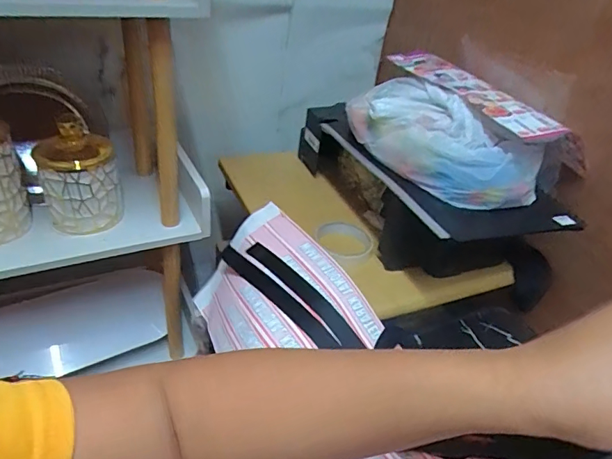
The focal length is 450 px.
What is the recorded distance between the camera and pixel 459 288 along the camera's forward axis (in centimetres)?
65.9

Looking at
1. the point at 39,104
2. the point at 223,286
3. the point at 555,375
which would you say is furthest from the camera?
the point at 39,104

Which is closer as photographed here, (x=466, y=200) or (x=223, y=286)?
(x=466, y=200)

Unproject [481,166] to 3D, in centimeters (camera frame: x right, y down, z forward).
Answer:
(22.9, -8.2, 59.1)

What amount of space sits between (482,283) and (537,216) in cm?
12.3

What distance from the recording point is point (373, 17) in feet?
3.607

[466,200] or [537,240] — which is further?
[537,240]

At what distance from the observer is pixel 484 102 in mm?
618

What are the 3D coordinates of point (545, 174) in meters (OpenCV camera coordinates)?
(0.373, -0.086, 0.705)

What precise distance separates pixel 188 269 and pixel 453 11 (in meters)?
0.787

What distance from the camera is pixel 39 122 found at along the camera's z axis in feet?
2.730

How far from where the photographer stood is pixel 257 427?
27.0 cm

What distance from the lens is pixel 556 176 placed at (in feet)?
2.309

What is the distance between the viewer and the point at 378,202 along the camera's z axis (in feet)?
2.555

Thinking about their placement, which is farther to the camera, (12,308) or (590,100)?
(12,308)

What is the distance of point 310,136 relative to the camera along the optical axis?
2.793 ft

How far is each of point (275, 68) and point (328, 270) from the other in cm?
61.4

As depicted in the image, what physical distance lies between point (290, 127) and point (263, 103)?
0.283 ft

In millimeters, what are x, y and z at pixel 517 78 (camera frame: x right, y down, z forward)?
(344, -247, 738)

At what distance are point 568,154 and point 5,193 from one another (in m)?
0.805

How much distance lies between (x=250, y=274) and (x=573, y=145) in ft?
1.674

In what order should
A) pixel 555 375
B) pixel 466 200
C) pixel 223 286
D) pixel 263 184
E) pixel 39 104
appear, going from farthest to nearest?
pixel 263 184 > pixel 39 104 > pixel 223 286 > pixel 466 200 > pixel 555 375

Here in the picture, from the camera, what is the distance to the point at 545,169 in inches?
27.61
